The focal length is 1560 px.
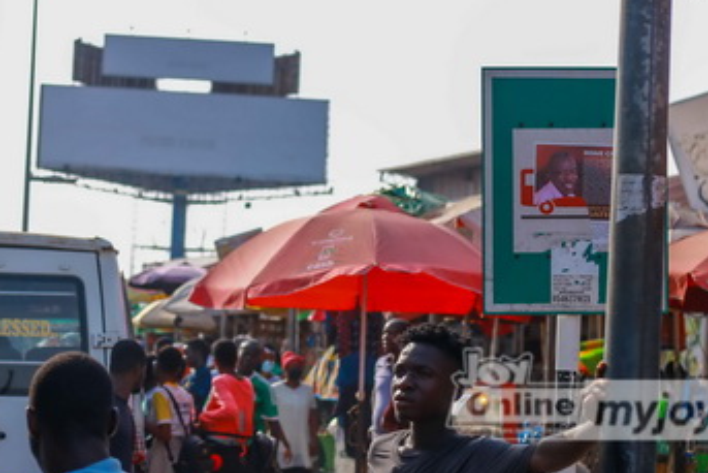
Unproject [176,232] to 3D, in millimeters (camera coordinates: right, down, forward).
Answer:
(-8611, -204, 75120)

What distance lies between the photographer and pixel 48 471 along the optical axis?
320cm

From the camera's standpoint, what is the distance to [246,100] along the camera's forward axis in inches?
2851

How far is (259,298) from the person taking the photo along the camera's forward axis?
10.8 meters

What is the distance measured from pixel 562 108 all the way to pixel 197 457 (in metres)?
5.03

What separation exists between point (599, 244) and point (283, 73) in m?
70.5

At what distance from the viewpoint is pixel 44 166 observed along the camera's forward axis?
236ft

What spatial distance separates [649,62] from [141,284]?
2509cm

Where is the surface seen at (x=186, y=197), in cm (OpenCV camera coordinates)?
(-817, -192, 7575)

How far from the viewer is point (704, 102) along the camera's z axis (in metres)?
13.2

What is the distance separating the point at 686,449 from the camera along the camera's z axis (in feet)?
39.4

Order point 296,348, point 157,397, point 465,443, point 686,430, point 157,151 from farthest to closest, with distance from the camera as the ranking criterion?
point 157,151
point 296,348
point 157,397
point 686,430
point 465,443

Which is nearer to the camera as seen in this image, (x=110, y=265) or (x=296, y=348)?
(x=110, y=265)

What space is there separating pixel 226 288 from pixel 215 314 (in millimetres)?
18434

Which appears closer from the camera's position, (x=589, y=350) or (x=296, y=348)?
(x=589, y=350)

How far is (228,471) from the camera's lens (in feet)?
36.3

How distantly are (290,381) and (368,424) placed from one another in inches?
209

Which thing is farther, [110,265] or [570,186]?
[110,265]

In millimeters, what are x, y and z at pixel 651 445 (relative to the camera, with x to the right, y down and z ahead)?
(918, 646, 4870)

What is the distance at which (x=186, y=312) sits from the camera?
25.0m

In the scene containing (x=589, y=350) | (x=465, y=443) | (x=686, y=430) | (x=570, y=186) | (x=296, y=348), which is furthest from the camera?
(x=296, y=348)

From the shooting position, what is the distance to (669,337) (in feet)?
53.0

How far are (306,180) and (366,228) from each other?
62.2 meters
